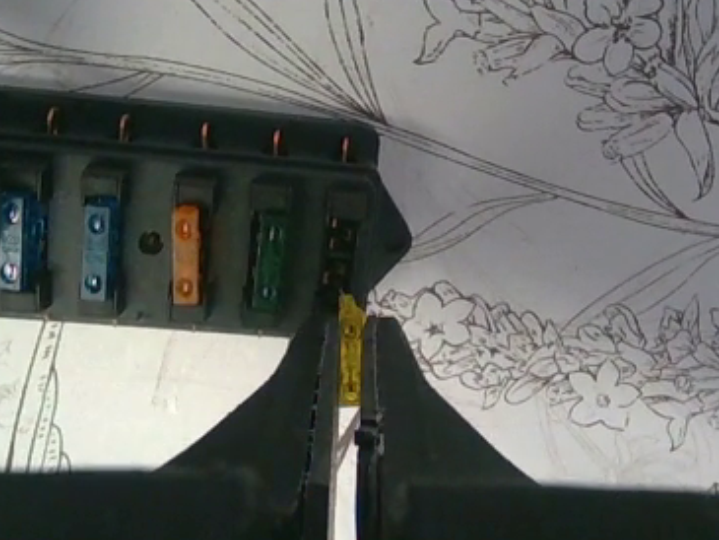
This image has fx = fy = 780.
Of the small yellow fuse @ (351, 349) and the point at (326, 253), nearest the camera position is the small yellow fuse @ (351, 349).
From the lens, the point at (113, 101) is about 16.6 centimetres away.
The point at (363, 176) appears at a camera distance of 16.2 centimetres.
